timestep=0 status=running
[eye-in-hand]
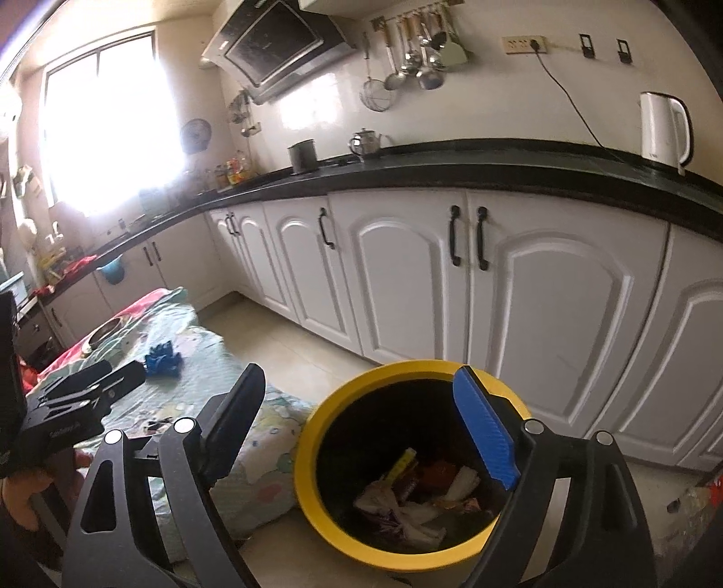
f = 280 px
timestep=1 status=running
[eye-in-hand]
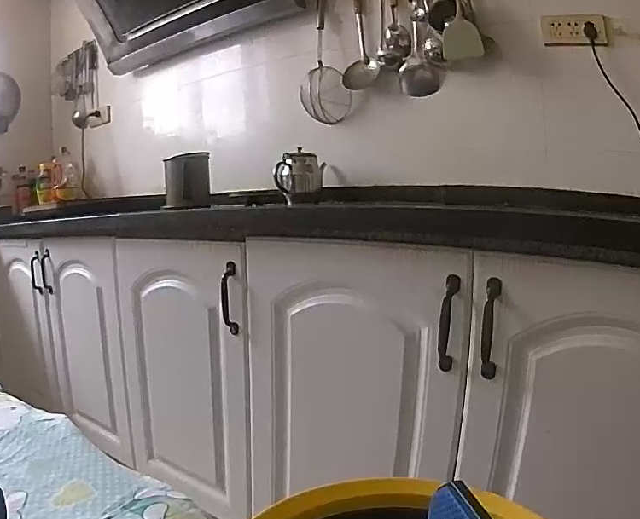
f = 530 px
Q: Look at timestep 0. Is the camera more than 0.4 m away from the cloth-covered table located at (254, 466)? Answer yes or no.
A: no
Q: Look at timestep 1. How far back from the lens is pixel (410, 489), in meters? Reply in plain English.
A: From the look of it, pixel (410, 489) is 0.424 m from the camera.
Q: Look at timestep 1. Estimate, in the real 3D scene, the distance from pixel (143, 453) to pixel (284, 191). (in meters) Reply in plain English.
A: The estimated distance from pixel (284, 191) to pixel (143, 453) is 0.738 m.
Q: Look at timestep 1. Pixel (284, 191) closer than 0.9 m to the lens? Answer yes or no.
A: no
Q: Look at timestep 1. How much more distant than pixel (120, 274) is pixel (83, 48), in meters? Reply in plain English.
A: The depth gap between pixel (120, 274) and the farther pixel (83, 48) is 0.957 m.
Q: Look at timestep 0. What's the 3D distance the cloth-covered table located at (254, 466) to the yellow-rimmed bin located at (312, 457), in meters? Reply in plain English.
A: distance from the cloth-covered table located at (254, 466) to the yellow-rimmed bin located at (312, 457) is roughly 0.072 m
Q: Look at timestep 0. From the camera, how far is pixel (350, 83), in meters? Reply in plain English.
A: Pixel (350, 83) is at a depth of 1.035 m.
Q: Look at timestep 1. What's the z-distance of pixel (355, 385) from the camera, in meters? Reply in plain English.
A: From where the picture was taken, pixel (355, 385) is about 0.775 m away.
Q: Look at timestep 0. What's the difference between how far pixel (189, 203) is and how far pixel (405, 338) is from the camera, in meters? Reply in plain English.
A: Relative to the camera, pixel (189, 203) is deeper than pixel (405, 338) by 0.918 m.
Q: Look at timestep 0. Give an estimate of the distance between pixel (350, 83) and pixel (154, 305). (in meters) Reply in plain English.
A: Taking depth into account, pixel (350, 83) and pixel (154, 305) are 1.236 m apart.
